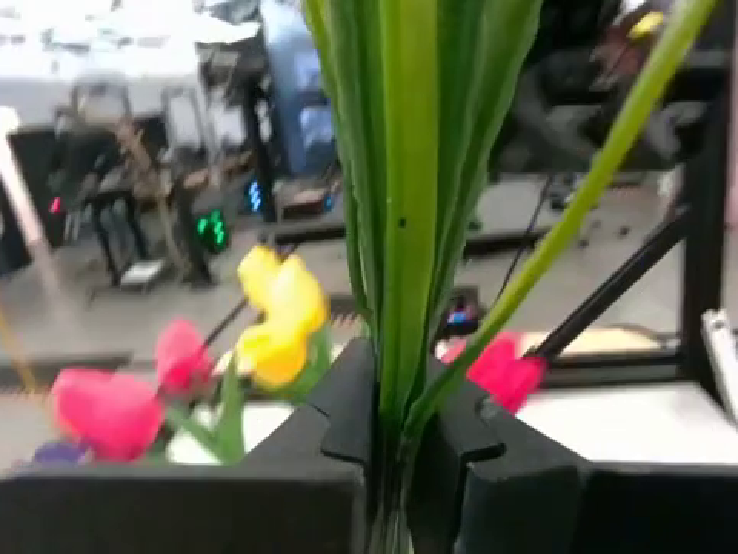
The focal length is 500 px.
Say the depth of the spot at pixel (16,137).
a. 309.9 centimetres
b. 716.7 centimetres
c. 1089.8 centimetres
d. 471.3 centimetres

d

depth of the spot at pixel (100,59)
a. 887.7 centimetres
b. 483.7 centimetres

b

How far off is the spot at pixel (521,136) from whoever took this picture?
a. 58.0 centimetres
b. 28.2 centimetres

b

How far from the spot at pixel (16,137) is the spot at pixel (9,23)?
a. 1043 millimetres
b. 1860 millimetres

a

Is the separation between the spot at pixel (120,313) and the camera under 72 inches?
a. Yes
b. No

b

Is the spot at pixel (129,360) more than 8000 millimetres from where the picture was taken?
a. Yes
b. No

b

